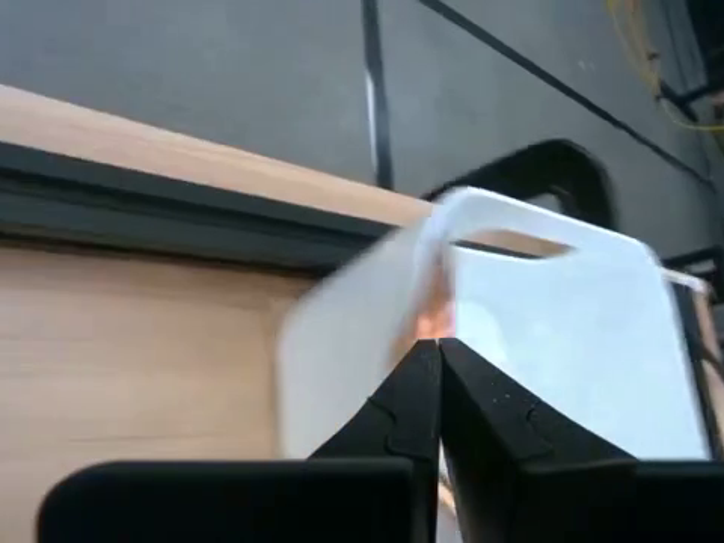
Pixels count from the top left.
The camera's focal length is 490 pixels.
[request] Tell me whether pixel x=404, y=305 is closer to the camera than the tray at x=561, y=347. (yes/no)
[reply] yes
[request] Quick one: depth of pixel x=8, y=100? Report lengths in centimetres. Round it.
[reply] 13 centimetres
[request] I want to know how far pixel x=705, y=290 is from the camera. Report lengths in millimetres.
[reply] 477 millimetres
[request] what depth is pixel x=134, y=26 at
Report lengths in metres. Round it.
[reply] 1.13 metres
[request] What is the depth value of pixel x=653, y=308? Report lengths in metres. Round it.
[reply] 0.19 metres
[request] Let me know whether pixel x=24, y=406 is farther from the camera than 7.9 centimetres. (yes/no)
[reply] yes
